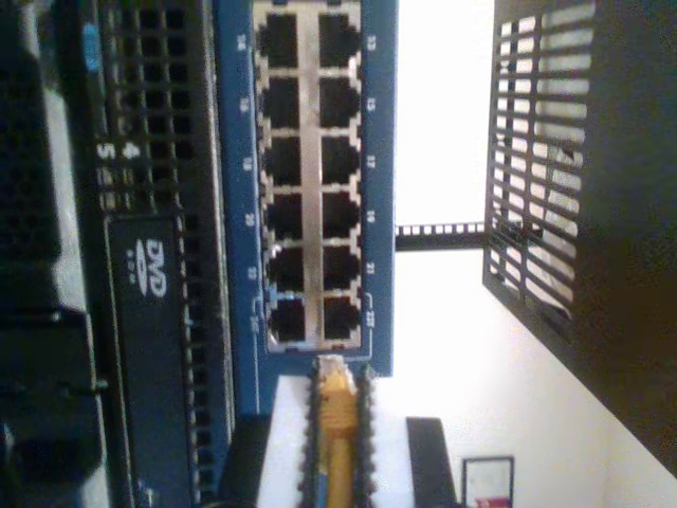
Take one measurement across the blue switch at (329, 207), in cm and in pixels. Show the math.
Real size ≈ 4.2 cm
Edges: (227, 207), (392, 207)
Size in pixels = 392 - 227 = 165 px
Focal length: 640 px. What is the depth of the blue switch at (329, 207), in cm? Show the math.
Depth = focal length * real size / size in pixels = 640 * 4.2 / 165 = 16.3 cm
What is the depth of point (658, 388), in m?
0.326
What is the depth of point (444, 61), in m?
1.060
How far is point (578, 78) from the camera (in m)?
0.399
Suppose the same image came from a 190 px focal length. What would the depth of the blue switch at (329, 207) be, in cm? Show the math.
Depth = focal length * real size / size in pixels = 190 * 4.2 / 165 = 4.8 cm
